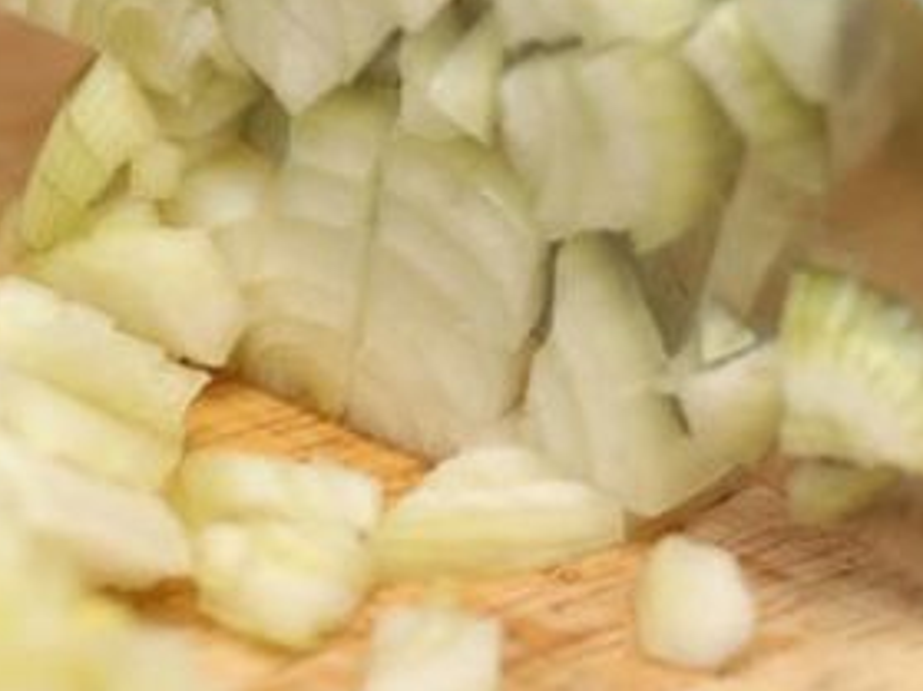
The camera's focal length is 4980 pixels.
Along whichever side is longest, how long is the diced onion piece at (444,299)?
0.024m.
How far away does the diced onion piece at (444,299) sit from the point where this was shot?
0.378m.
